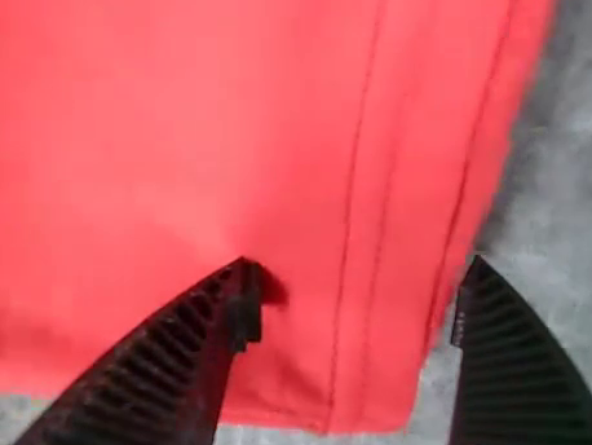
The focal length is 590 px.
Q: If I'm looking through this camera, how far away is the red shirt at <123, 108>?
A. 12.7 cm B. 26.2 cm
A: A
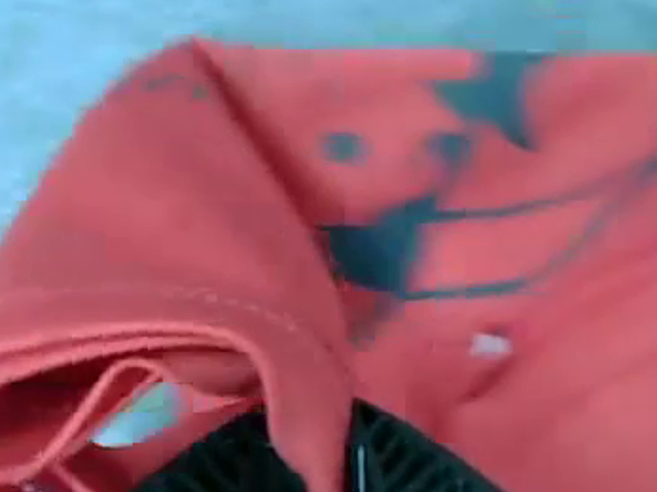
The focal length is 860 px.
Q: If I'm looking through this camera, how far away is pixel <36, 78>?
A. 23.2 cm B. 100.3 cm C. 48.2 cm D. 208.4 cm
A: A
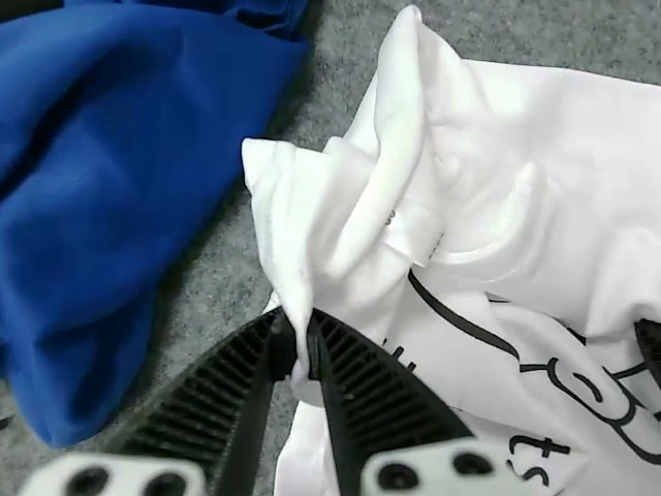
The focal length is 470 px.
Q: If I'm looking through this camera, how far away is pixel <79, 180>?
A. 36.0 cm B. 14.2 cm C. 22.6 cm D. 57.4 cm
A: B
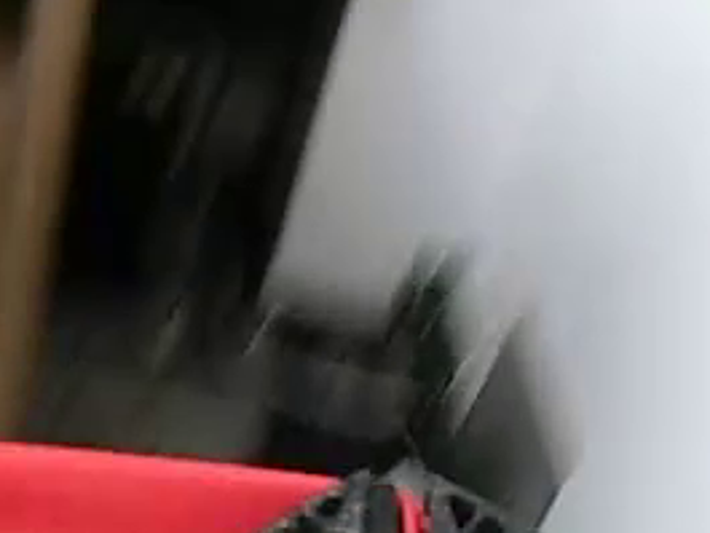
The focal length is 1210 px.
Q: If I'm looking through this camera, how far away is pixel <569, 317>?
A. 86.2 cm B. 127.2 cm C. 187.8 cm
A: B
